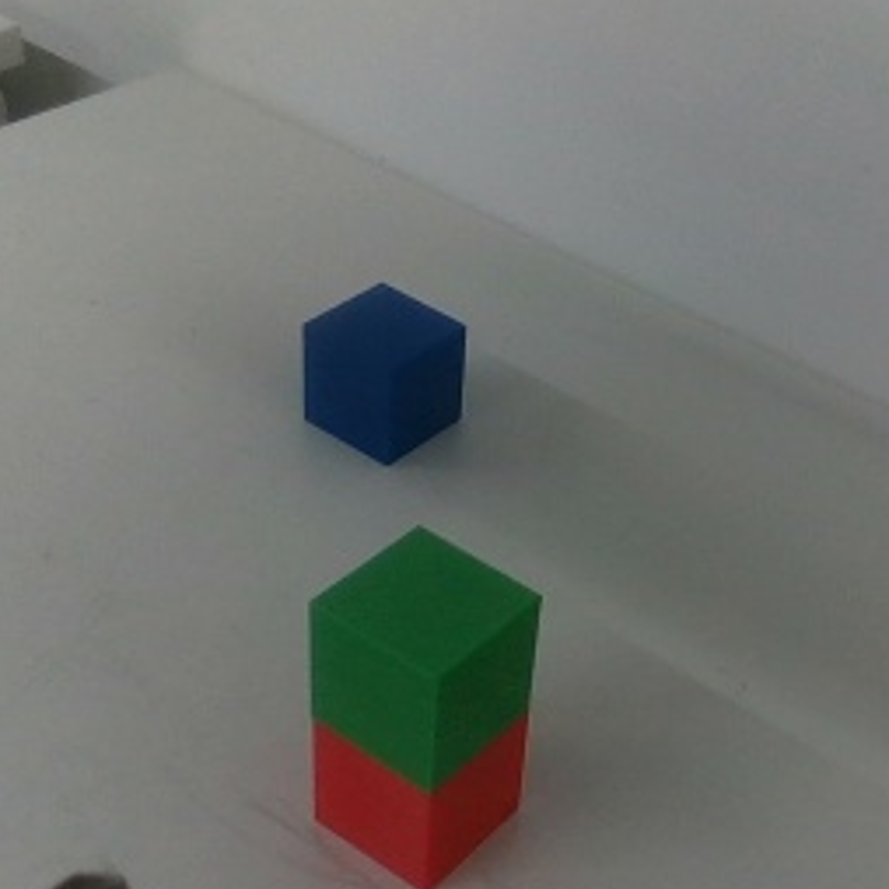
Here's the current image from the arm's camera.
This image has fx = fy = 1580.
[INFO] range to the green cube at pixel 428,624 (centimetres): 47.1
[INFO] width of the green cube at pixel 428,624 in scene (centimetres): 7.5
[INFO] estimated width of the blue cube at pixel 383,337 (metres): 0.067
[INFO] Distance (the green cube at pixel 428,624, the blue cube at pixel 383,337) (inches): 9.3
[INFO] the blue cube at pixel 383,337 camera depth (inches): 26.5
